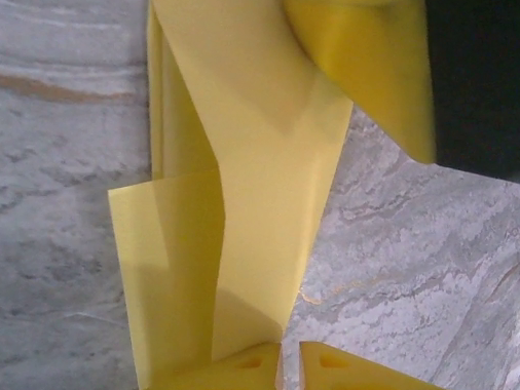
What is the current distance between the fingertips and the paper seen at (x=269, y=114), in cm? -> Approx. 5.6 cm
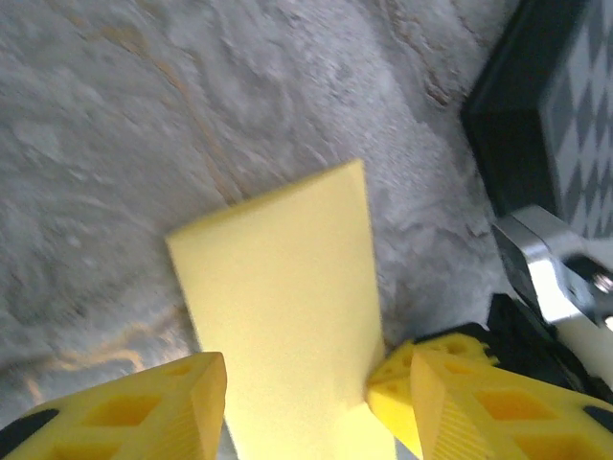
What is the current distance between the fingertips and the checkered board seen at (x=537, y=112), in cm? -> Approx. 19.2 cm
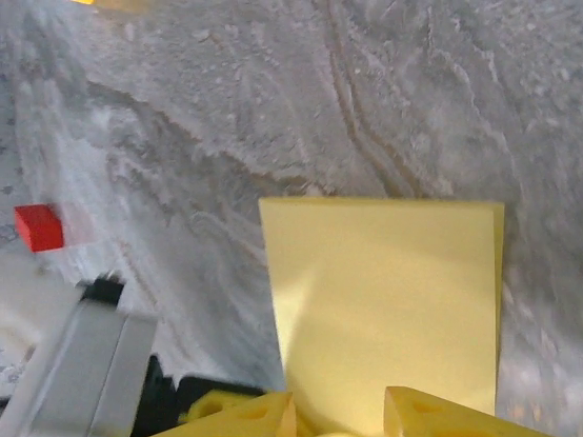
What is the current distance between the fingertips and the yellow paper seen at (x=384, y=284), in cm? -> Approx. 5.4 cm
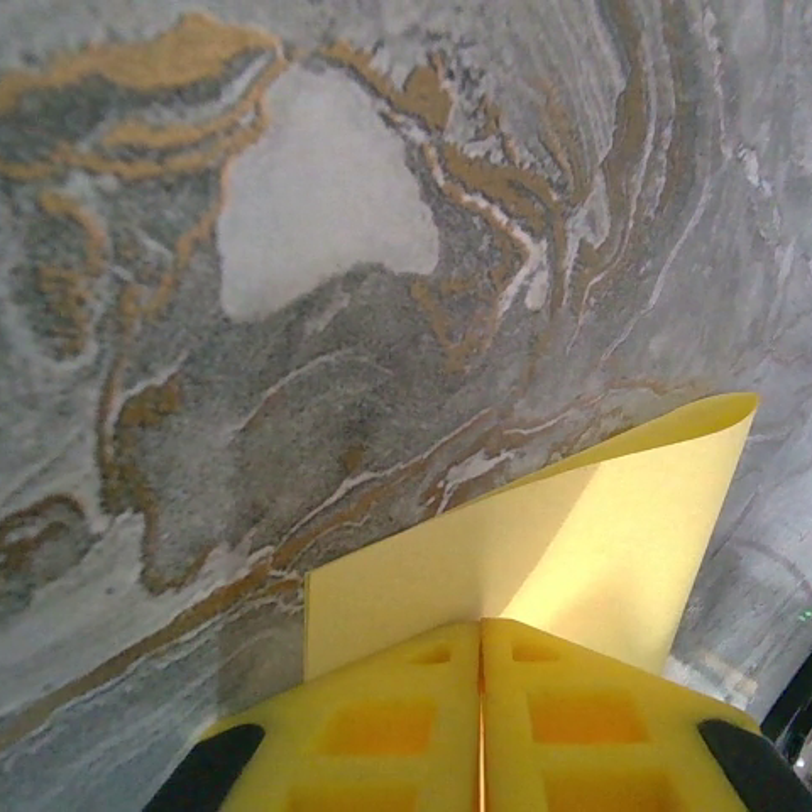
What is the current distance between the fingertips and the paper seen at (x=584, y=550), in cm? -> Approx. 2.7 cm
